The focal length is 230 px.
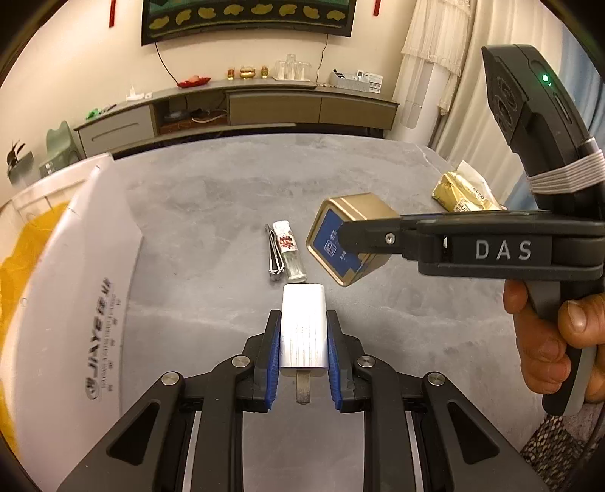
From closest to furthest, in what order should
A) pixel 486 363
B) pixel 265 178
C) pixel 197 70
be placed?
pixel 486 363 → pixel 265 178 → pixel 197 70

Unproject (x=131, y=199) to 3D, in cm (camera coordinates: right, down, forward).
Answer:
(-27.3, -9.1, 29.0)

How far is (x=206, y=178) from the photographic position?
333mm

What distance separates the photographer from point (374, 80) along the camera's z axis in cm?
135.3

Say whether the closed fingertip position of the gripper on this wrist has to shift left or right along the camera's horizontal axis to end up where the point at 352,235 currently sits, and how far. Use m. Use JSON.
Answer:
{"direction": "right", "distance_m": 0.029}

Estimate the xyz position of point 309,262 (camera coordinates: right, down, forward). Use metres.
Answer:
(0.008, 0.007, 0.245)

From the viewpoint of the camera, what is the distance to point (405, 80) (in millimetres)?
1197

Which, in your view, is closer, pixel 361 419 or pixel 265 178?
pixel 361 419

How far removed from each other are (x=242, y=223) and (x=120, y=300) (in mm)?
168

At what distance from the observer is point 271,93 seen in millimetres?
1116

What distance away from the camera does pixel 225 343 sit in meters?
0.180

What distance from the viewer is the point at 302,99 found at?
3.871 ft

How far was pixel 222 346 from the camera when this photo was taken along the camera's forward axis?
0.177 meters

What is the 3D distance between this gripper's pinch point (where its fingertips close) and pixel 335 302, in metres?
0.093

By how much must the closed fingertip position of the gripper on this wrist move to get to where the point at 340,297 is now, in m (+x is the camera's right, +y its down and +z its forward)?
(0.037, 0.005, 0.090)

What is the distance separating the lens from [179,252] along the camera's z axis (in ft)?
0.774

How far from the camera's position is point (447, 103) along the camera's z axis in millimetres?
1200

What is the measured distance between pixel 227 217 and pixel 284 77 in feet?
4.781

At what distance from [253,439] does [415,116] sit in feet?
6.162

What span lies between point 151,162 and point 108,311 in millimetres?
350

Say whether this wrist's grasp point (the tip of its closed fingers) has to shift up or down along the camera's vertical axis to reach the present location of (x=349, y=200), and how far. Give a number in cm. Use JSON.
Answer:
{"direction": "up", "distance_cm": 7.1}

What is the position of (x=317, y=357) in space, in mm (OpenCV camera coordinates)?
(6, 43, 92)

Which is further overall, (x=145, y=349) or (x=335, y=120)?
(x=335, y=120)

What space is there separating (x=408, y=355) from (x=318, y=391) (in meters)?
0.091

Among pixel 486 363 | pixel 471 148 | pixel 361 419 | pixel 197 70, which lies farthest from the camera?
pixel 471 148

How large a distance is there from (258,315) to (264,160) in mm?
286

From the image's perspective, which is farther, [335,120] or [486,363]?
[335,120]
